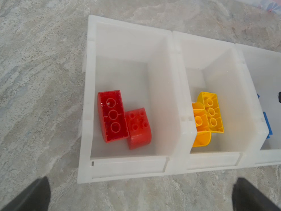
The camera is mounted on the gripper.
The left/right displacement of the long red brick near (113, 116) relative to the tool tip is 3.6 centimeters to the left.
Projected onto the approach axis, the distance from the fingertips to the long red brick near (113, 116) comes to 15.5 centimeters.
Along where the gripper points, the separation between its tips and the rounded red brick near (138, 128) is 14.8 centimeters.
